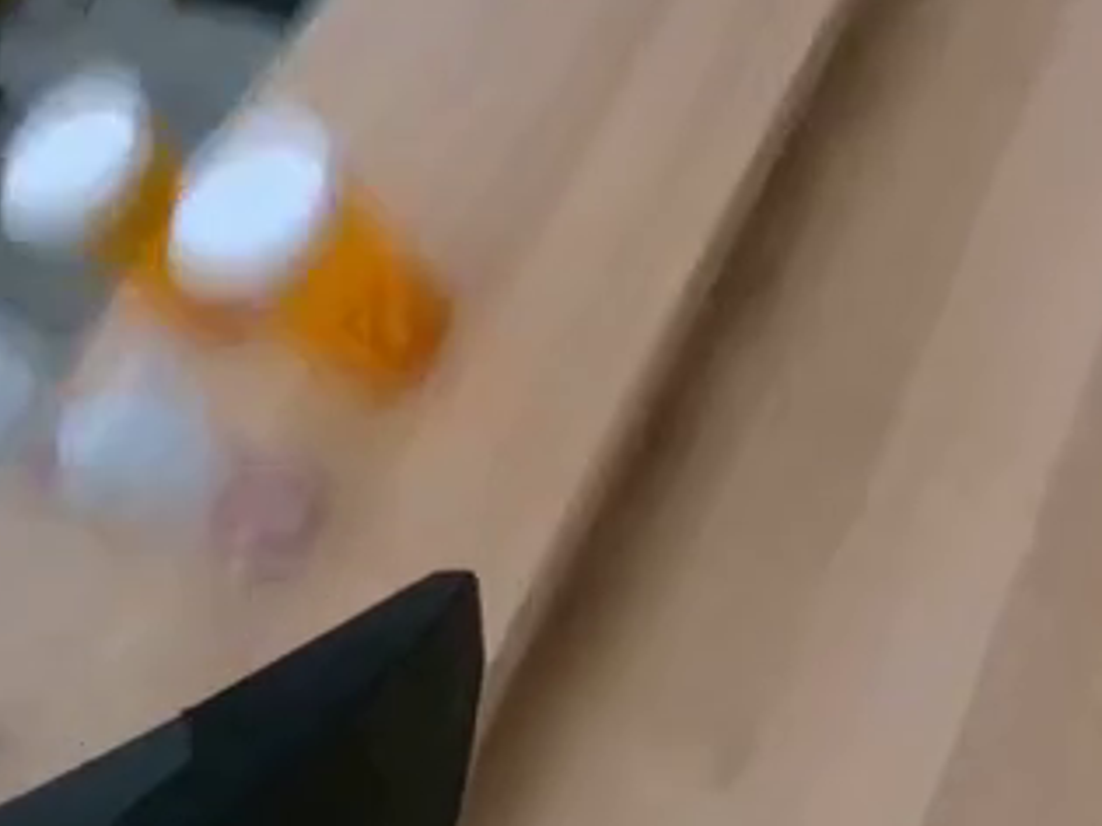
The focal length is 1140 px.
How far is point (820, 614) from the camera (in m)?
0.30
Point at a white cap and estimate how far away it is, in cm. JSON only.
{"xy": [82, 141], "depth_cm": 30.6}
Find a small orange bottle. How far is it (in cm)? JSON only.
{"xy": [292, 253], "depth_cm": 26.5}
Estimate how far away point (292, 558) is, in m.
0.30
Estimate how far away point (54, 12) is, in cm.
214.6
